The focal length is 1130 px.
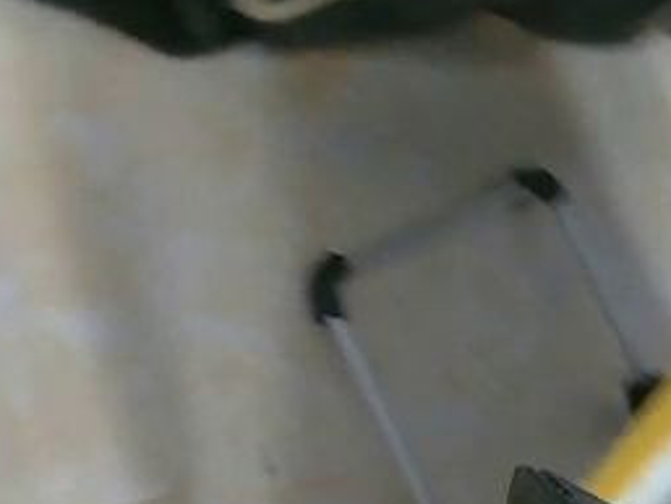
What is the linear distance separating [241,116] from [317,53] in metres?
0.052

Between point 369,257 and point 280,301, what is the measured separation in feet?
0.165

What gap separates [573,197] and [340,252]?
0.164 meters

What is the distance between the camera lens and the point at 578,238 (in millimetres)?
514

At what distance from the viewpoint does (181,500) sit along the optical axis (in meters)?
0.323

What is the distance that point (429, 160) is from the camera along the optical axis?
1.482ft

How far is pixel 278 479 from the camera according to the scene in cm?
35.3

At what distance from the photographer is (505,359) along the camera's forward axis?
454mm

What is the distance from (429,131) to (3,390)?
0.222 meters

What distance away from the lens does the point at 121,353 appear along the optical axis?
12.70 inches

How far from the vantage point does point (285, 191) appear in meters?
0.390

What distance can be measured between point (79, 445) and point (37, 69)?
0.364 ft

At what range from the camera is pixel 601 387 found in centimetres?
49.8

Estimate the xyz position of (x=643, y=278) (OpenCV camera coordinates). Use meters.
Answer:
(0.140, 0.014, 0.548)

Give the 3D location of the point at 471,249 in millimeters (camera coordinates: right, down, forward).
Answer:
(52, 0, 457)

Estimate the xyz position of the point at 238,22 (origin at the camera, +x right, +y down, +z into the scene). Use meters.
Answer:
(-0.032, -0.073, 0.369)

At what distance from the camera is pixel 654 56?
23.94 inches

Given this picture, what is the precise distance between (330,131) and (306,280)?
6.1 centimetres
